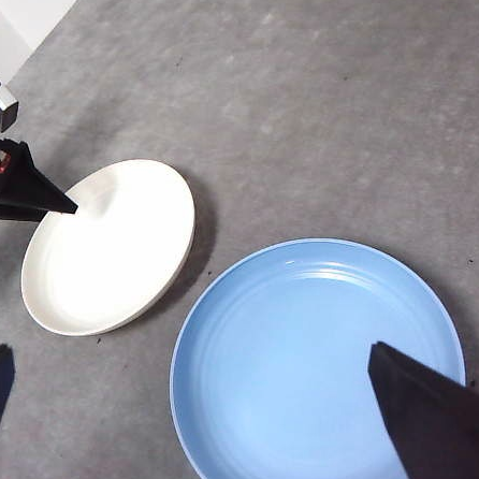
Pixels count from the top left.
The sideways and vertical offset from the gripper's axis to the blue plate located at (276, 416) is 5.9 centimeters to the right and 16.5 centimeters down.
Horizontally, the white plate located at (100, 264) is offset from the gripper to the left.
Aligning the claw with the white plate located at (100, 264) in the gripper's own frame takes 9.2 centimeters to the left and 12.7 centimeters down.
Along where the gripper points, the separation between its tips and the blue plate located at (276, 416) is 16.9 centimeters.
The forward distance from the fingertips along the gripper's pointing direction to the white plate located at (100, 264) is 34.6 centimeters.
